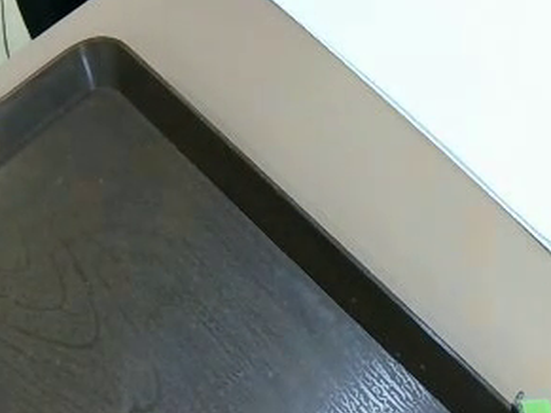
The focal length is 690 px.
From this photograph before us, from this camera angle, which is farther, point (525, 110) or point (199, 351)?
point (525, 110)

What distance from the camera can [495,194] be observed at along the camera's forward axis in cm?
41.5

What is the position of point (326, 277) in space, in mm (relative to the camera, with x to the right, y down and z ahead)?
(29, 40, 382)

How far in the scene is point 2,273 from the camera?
15.06 inches

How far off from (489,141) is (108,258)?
0.821 feet

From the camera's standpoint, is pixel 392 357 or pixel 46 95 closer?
pixel 392 357

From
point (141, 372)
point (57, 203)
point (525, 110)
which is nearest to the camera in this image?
point (141, 372)

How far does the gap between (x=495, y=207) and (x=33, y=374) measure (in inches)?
11.50

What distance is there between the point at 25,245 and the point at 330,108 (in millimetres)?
209

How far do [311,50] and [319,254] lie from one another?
0.152m

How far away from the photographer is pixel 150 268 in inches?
15.22

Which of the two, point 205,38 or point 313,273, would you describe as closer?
point 313,273

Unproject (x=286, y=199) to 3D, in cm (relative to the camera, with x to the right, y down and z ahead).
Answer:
(0.7, -0.4, 39.3)

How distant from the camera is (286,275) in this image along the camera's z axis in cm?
38.6

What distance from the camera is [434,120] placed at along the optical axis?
43.6cm

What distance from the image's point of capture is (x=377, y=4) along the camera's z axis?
18.66 inches

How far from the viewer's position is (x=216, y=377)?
36.2 centimetres

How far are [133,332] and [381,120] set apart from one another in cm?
20.3

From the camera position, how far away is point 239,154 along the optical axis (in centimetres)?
40.3

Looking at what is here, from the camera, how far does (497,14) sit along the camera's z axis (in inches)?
18.68

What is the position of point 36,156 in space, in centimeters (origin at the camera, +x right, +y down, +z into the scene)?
(-15.1, -3.2, 41.5)

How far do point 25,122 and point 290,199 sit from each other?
17.8 centimetres

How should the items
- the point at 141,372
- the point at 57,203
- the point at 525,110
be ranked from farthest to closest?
the point at 525,110
the point at 57,203
the point at 141,372
